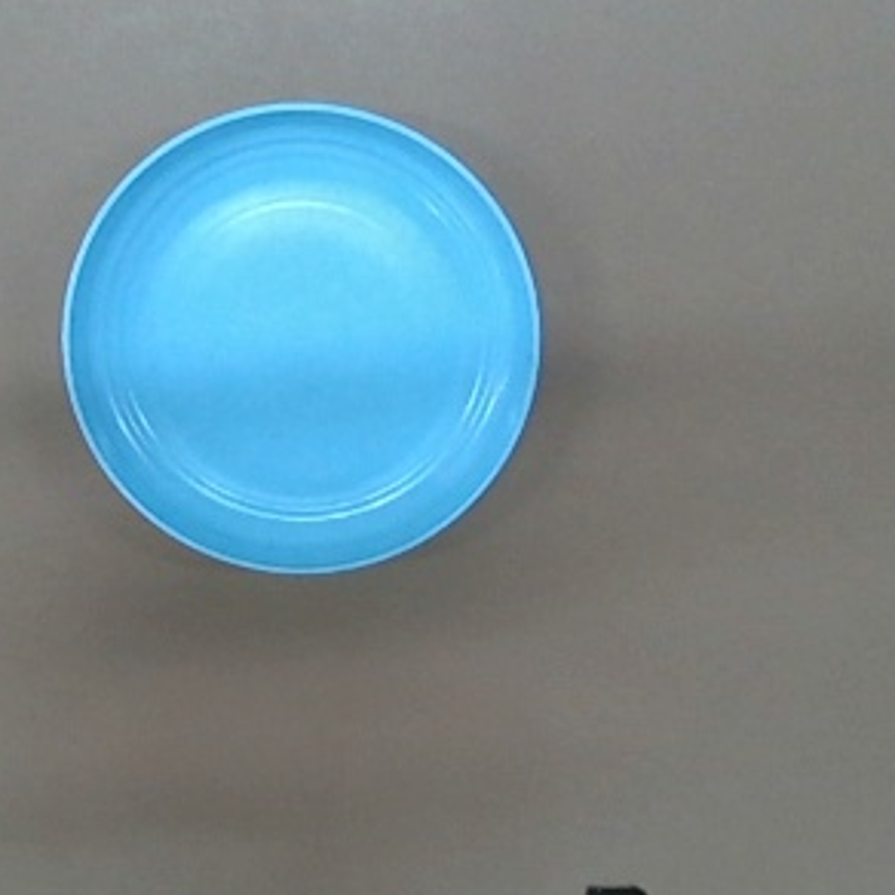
Query: From where this photo was taken, how far away is the blue plate in mm? No need to be exact.
Result: Approx. 506 mm.
Query: Width of the blue plate please. Report lengths in mm. No need to be exact.
Result: Approx. 196 mm.
